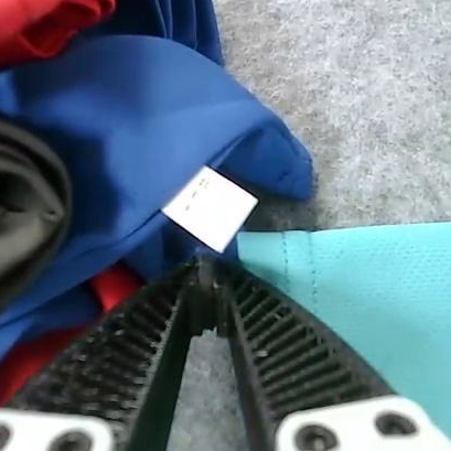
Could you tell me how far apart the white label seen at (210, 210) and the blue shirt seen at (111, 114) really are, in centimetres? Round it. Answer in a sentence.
The vector from the white label seen at (210, 210) to the blue shirt seen at (111, 114) has a length of 3 centimetres.
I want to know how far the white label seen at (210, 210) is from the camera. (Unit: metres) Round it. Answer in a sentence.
Seen from the camera, the white label seen at (210, 210) lies at a depth of 0.11 metres.
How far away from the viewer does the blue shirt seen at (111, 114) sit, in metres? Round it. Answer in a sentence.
The distance from the camera to the blue shirt seen at (111, 114) is 0.11 metres.
